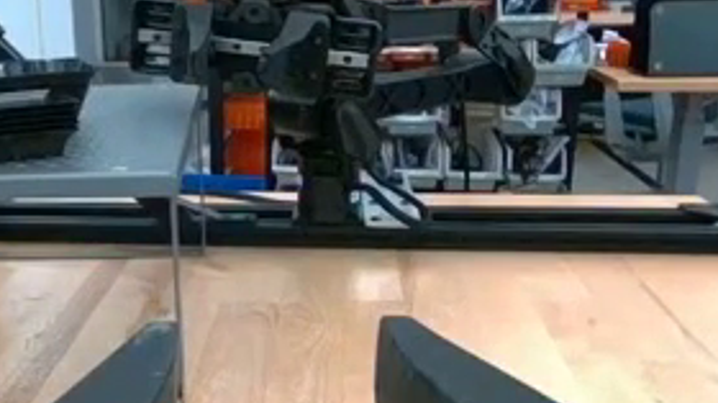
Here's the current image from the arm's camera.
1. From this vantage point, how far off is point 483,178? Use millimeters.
Looks like 2360 millimeters.
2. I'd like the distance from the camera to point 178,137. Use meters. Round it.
It's about 0.47 meters away.
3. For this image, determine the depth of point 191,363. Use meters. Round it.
It's about 0.53 meters away.
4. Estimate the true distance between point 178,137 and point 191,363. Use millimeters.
roughly 158 millimeters
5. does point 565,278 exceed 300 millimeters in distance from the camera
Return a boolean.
true
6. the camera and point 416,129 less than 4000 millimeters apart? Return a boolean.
true
